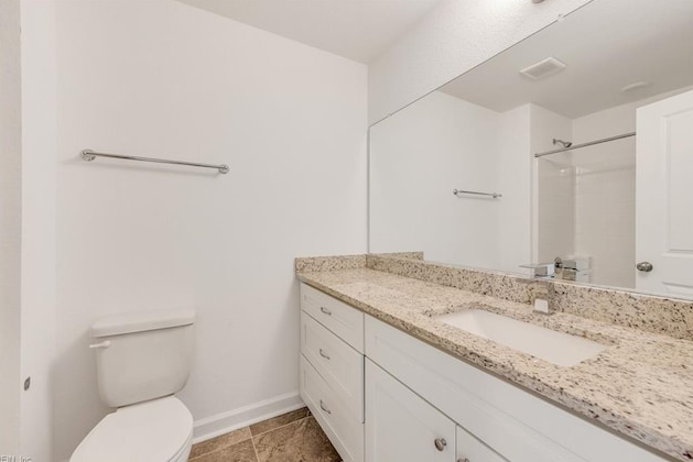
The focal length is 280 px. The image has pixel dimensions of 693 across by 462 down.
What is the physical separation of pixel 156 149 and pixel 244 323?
1.04 metres

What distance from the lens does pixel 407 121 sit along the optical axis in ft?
5.74

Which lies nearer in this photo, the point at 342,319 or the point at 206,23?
the point at 342,319

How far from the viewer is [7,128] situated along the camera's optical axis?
0.85 meters

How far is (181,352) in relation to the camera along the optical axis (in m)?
1.29

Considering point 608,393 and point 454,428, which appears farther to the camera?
point 454,428

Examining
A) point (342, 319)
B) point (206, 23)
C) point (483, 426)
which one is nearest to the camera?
point (483, 426)

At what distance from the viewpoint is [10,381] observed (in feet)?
2.80

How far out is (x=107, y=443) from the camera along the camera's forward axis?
95cm

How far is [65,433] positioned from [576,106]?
2.48m

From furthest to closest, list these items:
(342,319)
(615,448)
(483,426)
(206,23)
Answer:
(206,23) → (342,319) → (483,426) → (615,448)

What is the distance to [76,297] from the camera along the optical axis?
124 centimetres

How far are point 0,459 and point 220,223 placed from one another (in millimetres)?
1065

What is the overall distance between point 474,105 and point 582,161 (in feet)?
1.98

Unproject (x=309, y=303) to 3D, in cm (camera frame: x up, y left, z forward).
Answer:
(-42, 22, 159)

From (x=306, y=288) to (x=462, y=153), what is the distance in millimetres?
1148

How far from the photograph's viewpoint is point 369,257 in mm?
1988

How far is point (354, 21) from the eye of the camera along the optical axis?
1574 millimetres

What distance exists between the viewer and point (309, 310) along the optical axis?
1591 millimetres

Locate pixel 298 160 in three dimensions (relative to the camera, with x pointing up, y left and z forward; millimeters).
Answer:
(449, 307, 1748)

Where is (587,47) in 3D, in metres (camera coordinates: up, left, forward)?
(0.63, -0.82, 0.94)

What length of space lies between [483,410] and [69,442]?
5.78ft
